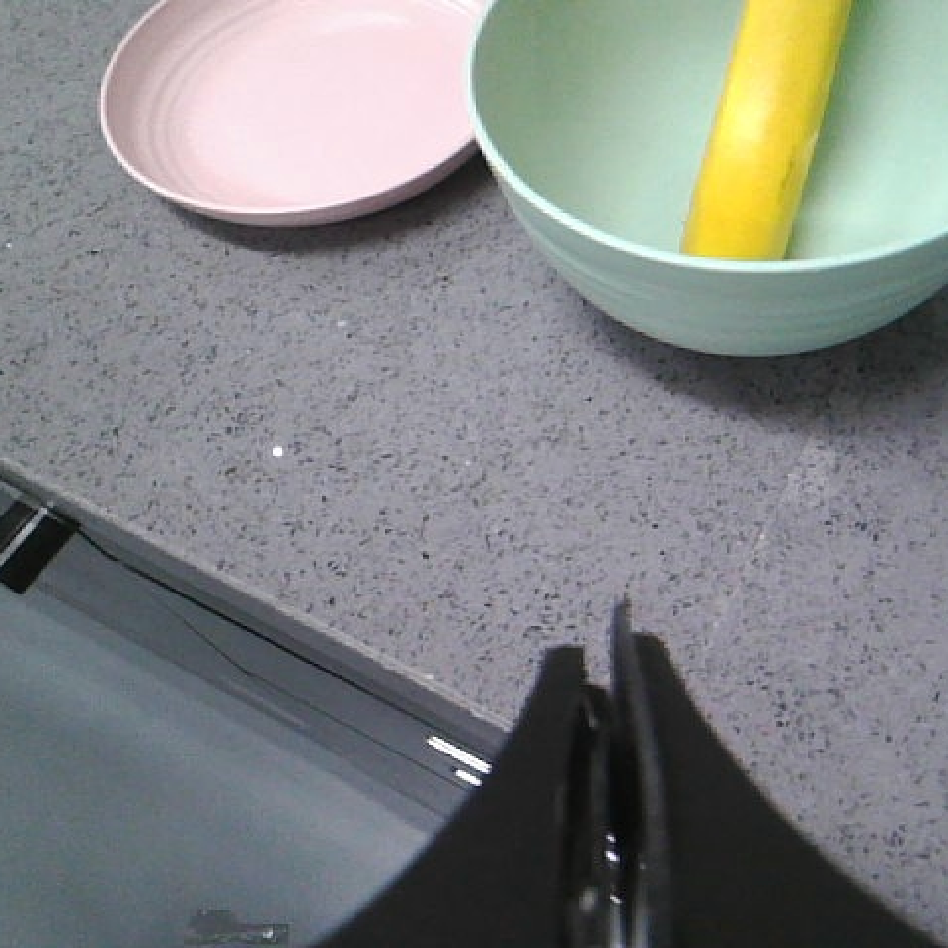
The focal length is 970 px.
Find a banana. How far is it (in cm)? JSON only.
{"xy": [745, 198], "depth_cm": 34.9}
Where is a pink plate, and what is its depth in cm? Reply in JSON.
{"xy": [281, 113], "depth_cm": 46.5}
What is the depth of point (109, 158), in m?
0.461
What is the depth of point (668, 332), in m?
0.321
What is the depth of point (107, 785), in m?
1.217
